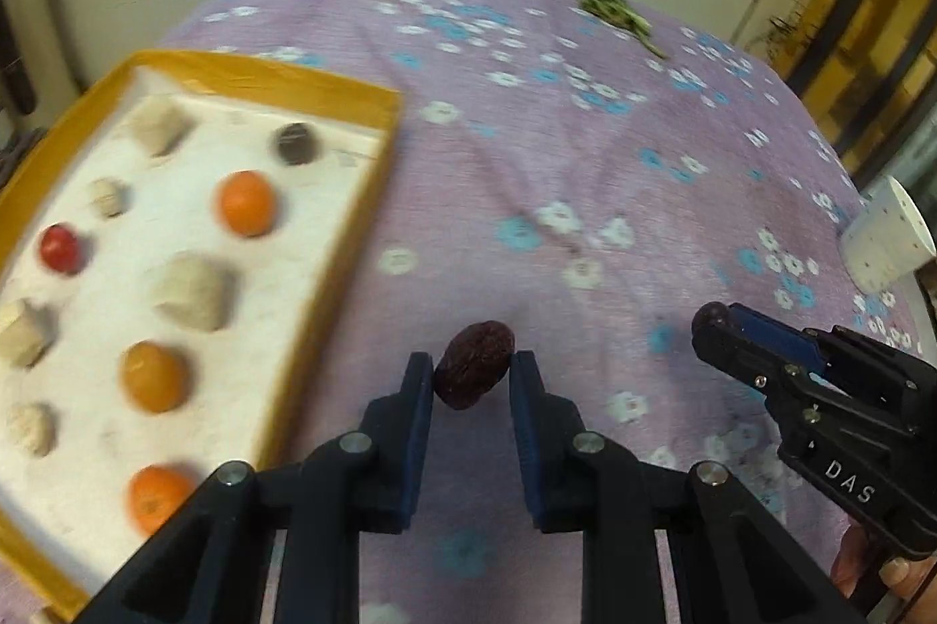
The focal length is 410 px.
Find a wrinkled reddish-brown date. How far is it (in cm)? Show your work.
Location: (474, 363)
Edge pixels: (451, 340), (495, 384)
Apparent span = sqrt((495 - 451)^2 + (384 - 340)^2) = 62 px
Physical span: about 1.9 cm
Depth = focal length * physical span / apparent span = 410 * 1.9 / 62 = 12.6 cm
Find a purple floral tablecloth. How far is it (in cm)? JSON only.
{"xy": [610, 144], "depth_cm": 29.9}
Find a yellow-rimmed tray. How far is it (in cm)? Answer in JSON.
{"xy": [349, 225], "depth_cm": 17.8}
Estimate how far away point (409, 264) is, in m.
0.213
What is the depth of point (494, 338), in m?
0.123
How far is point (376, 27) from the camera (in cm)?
34.2
